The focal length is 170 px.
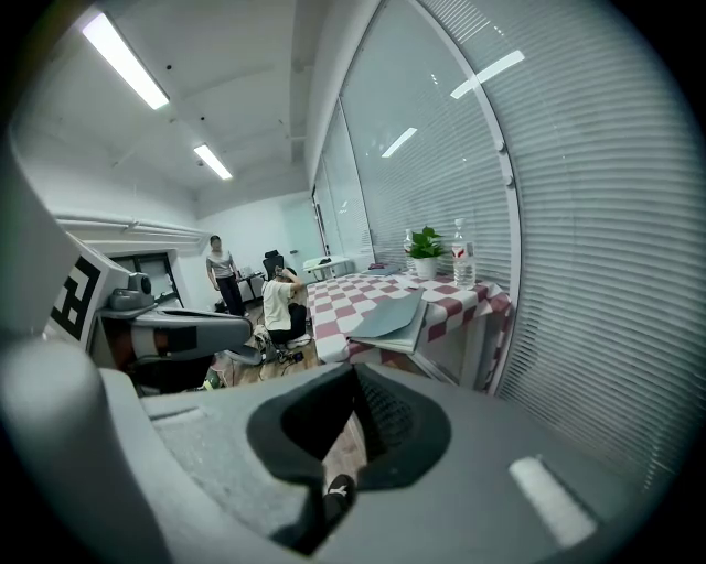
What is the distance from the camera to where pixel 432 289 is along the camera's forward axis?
56.8 cm

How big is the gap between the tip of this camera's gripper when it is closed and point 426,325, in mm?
344

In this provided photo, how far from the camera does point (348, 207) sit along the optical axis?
1719mm

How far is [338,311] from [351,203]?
4.495 feet

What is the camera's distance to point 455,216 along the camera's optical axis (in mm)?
590

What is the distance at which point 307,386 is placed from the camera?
0.236 feet

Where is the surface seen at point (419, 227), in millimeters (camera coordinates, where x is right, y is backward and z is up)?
(342, -811, 288)

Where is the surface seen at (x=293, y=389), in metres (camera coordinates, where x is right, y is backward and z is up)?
(-0.028, -0.067, -0.049)

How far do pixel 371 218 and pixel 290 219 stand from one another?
3337mm

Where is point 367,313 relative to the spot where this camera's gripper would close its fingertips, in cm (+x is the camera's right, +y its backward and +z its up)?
(4.9, -39.0, -4.0)

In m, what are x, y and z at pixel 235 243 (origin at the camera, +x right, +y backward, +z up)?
(-2.992, -3.654, 0.983)

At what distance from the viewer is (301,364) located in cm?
146.1

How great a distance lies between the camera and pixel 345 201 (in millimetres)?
1741

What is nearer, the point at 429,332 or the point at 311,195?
the point at 429,332

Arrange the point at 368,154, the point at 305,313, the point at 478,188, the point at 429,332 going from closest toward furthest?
the point at 429,332
the point at 478,188
the point at 368,154
the point at 305,313

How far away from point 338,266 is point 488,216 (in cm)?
232.7

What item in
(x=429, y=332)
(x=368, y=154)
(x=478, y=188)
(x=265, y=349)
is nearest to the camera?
(x=429, y=332)

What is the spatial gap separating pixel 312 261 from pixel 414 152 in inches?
74.59

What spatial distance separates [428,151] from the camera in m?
0.583

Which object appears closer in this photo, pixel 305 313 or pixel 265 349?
pixel 265 349

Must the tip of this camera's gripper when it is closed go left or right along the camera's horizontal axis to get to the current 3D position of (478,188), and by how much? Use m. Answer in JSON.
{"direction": "right", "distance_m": 0.437}

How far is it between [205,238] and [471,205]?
5077 millimetres

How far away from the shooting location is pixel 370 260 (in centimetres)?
155.3

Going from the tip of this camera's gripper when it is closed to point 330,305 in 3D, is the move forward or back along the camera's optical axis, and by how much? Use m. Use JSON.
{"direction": "forward", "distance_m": 0.519}

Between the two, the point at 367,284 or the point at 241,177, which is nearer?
the point at 367,284

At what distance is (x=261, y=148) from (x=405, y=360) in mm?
4534

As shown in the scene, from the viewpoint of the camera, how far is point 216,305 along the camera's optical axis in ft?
11.680
